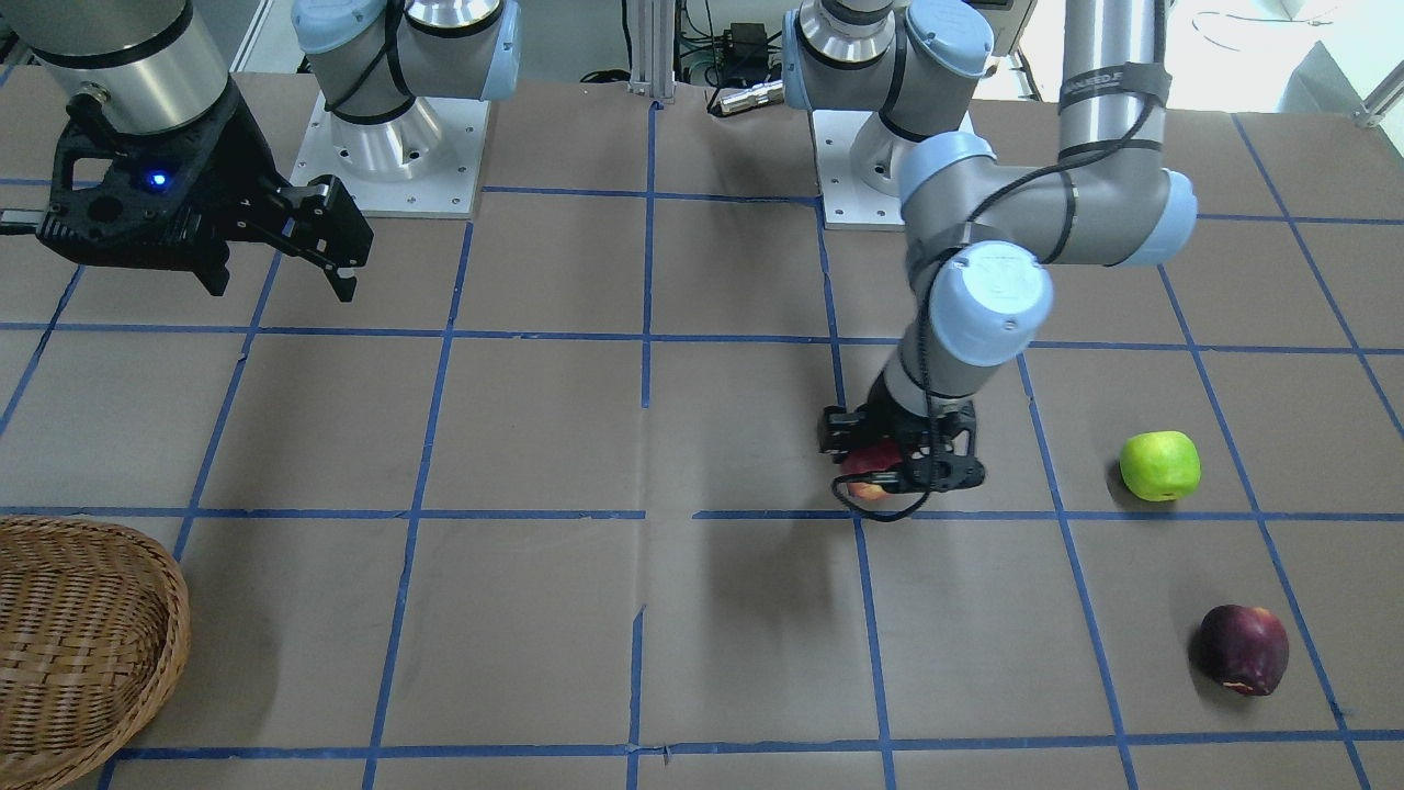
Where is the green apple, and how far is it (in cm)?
(1154, 465), 84.0 cm
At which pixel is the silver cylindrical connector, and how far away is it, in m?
(761, 96), 1.177 m
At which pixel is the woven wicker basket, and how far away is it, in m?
(95, 618), 0.753 m
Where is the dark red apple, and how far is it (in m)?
(1244, 649), 0.747 m
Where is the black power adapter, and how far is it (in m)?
(746, 45), 2.229 m
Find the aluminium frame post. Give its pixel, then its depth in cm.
(652, 21), 108.7 cm
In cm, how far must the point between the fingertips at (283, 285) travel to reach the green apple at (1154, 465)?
86.5
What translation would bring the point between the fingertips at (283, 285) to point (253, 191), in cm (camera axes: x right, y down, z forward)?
3.5, -4.3, -9.5
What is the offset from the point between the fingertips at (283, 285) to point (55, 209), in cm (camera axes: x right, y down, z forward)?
-1.4, -1.1, -18.0
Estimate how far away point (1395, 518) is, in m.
0.892
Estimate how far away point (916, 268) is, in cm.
58.8
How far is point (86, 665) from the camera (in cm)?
73.2
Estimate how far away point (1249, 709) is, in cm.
77.5
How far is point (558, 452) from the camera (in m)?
0.883
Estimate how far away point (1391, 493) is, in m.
0.906
